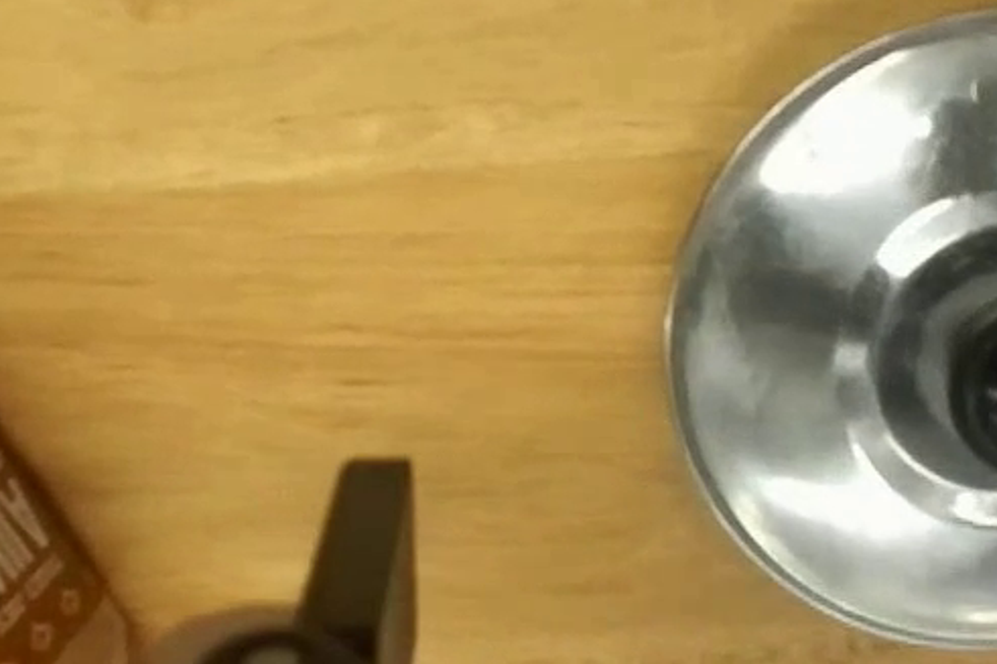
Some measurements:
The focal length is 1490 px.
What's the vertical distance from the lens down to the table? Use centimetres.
The camera is at 21.8 cm.

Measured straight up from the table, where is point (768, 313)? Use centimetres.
It's 1.8 cm up.

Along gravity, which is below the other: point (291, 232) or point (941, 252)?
Point (291, 232) is lower.

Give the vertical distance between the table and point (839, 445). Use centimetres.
It's 1.9 cm up.

